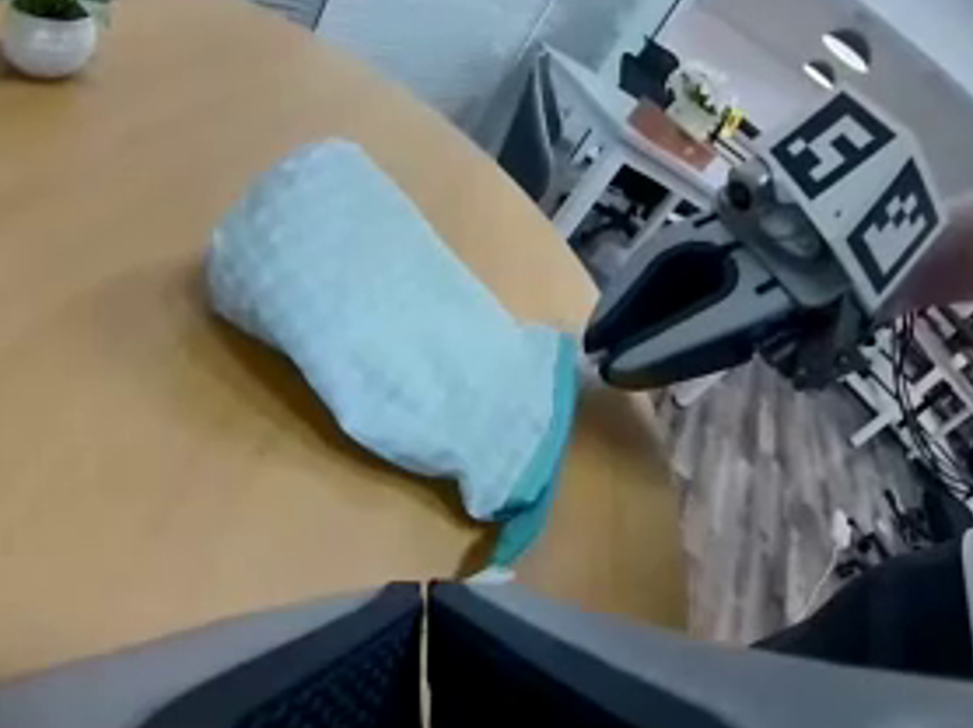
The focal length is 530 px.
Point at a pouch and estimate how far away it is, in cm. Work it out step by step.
Location: (369, 330)
Edges: (249, 187), (559, 481)
Size in the image = sqrt((559 - 249)**2 + (481 - 187)**2) = 427 px
Physical size ~ 18.1 cm
Depth = focal length * physical size / size in the image = 530 * 18.1 / 427 = 22.5 cm
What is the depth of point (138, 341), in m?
0.195
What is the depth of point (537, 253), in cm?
43.9
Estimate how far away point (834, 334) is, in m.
0.239
